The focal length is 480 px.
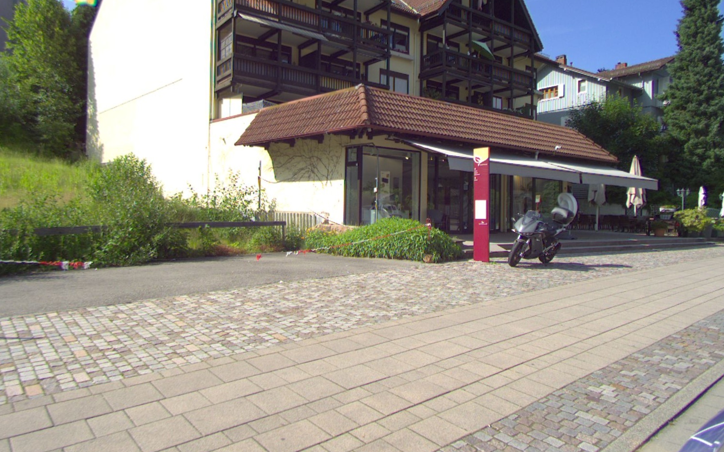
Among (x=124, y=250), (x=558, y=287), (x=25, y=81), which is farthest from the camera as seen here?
(x=25, y=81)

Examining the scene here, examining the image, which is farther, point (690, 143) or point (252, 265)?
point (690, 143)

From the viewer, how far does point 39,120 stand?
30630 millimetres

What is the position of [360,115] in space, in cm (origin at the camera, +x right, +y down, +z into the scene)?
(-6, -297, 1321)

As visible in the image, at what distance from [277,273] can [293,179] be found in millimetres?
8420

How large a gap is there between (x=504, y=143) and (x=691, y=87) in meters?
26.5

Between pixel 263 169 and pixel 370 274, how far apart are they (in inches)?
406

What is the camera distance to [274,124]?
16.1 meters

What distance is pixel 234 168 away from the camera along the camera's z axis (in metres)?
19.3

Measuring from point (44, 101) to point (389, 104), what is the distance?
2859cm

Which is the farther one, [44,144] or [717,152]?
[717,152]

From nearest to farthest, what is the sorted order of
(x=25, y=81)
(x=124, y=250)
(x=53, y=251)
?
(x=53, y=251) → (x=124, y=250) → (x=25, y=81)

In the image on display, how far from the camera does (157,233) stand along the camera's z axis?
1104cm

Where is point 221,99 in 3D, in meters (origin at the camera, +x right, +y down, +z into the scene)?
(-6.29, -5.41, 20.62)

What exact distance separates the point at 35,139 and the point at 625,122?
137 ft

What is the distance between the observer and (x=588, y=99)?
40011 millimetres

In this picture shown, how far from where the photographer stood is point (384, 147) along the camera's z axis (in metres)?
15.6

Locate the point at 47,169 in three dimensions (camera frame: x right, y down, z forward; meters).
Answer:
(-17.37, -3.02, 24.96)

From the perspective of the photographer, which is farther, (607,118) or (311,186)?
(607,118)

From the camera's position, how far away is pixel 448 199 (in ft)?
76.4

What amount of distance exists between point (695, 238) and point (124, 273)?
72.0 feet

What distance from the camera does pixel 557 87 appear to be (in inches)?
1664

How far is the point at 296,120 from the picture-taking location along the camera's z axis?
15.4 m
